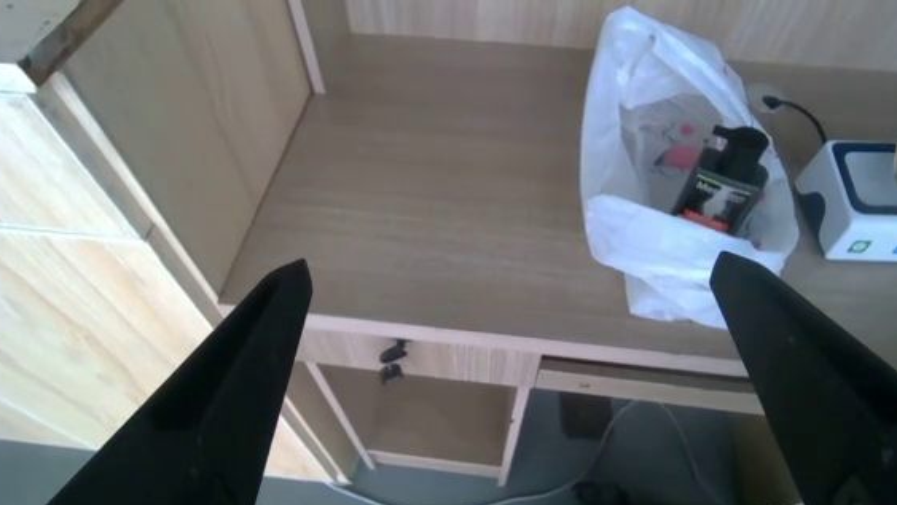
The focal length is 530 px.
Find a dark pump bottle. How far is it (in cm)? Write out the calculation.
Position in the image: (720, 196)
Endpoints: (698, 163), (760, 194)
Size in the image = √((760 − 698)² + (194 − 163)²) = 69 px
Real size ≈ 5.9 cm
Depth = focal length × real size / size in the image = 530 × 5.9 / 69 = 45.3 cm
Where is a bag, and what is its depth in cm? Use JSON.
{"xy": [663, 85], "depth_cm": 57.9}
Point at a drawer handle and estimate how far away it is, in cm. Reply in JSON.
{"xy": [394, 352], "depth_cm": 53.7}
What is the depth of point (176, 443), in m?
0.080
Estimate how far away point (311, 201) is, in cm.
58.3
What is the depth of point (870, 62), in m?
0.708
